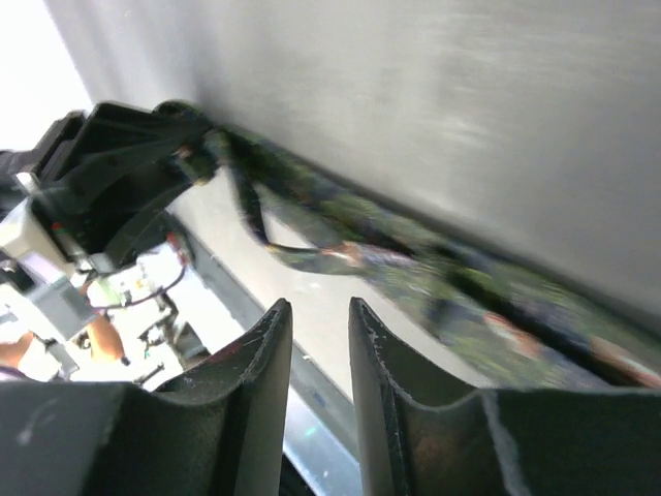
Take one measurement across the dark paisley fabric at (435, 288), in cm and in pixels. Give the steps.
True size ≈ 23.1 cm
Edges: (235, 190), (629, 383)
Size in pixels = √((629 - 235)² + (383 - 190)²) = 439 px
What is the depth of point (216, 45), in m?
0.251
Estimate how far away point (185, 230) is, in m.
0.611
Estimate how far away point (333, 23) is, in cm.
16.3
